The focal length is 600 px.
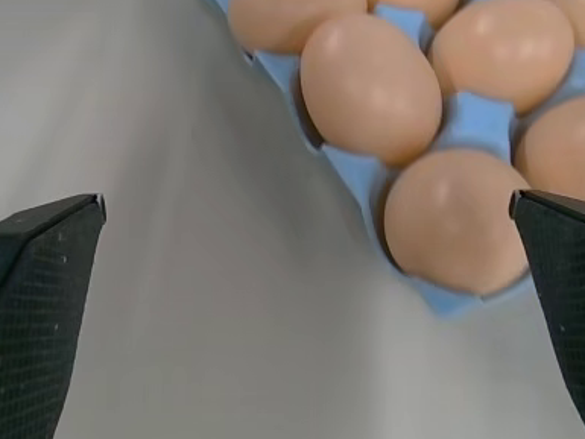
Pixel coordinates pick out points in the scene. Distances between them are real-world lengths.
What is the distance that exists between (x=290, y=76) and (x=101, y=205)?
93mm

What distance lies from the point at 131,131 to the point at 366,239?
8.7 cm

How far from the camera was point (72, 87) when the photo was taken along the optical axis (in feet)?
0.69

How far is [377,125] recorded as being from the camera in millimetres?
161

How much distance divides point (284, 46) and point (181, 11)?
6.9 cm

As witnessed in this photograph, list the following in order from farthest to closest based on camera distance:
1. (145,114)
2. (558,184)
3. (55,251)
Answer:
(145,114), (558,184), (55,251)

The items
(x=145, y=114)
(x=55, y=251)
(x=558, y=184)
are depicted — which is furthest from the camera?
(x=145, y=114)

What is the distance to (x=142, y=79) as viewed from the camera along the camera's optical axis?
0.699 ft

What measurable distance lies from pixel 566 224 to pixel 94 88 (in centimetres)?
17.3

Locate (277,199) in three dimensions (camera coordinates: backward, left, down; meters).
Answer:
(-0.188, 0.005, -0.006)

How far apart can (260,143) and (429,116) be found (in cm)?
5.9

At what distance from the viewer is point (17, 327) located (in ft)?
0.23

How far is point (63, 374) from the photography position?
84 millimetres

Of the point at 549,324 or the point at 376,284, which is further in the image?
the point at 376,284

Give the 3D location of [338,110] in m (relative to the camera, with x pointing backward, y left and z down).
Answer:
(-0.162, -0.012, -0.030)

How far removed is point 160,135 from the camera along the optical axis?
0.20 m

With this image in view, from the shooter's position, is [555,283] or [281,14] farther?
[281,14]

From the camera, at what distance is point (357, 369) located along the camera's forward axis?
0.16 m

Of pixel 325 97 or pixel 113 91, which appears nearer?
pixel 325 97

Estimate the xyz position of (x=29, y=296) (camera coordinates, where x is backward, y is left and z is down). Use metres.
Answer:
(-0.072, 0.031, 0.009)

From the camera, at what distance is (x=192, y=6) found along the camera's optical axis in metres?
0.23

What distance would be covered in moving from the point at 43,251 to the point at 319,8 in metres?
0.13

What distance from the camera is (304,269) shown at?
0.18 m
